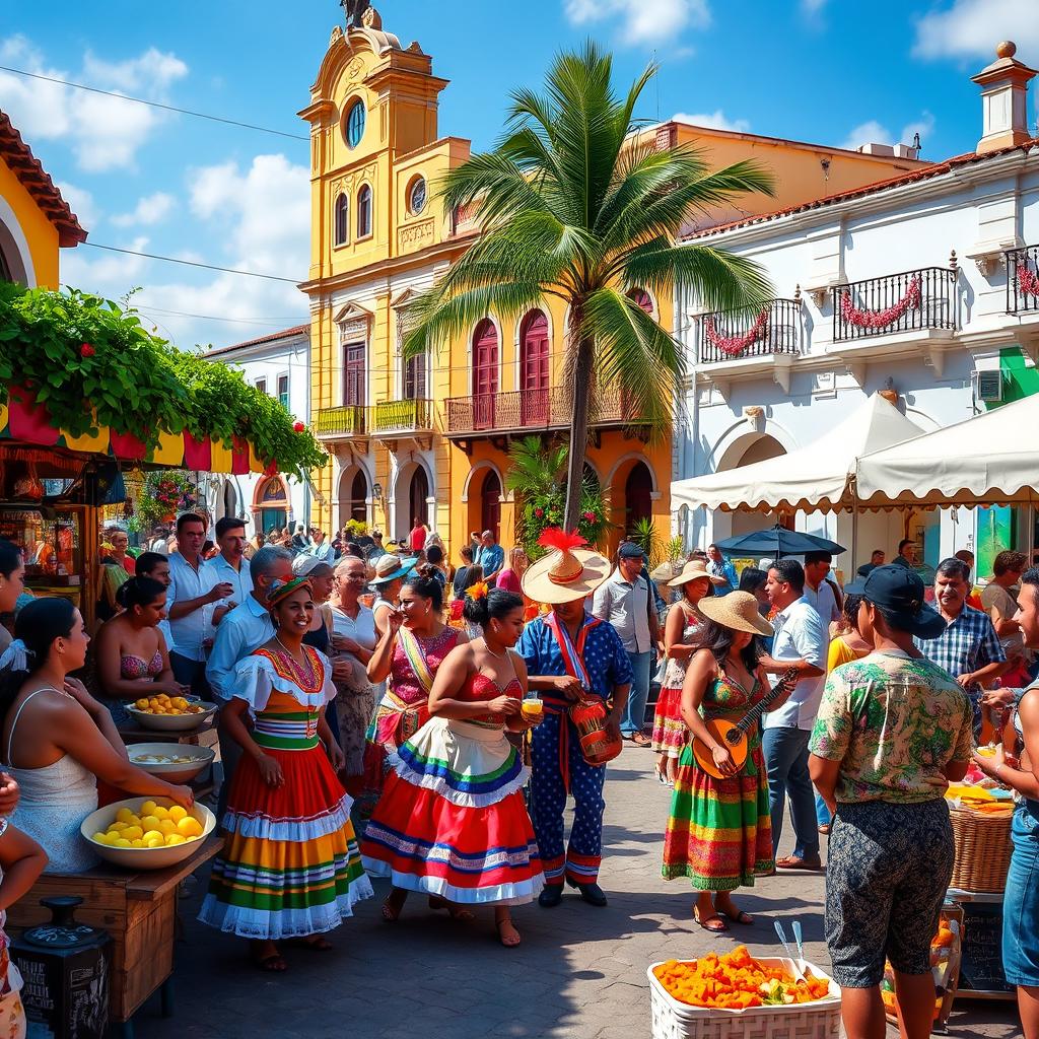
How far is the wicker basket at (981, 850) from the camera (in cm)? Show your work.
Edges: (981, 811), (981, 893)
Physical size ≈ 35.4 cm
Size in pixels = 893 - 811 = 82 px
Focal length ≈ 1140 px
Distance = focal length * physical size / size in pixels = 1140 * 35.4 / 82 = 492.1 cm
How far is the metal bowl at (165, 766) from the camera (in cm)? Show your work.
Edges: (127, 753), (213, 760)
Physical size ≈ 38.3 cm
Size in pixels = sqrt((213 - 127)^2 + (760 - 753)^2) = 86 px
Distance = focal length * physical size / size in pixels = 1140 * 38.3 / 86 = 507.7 cm
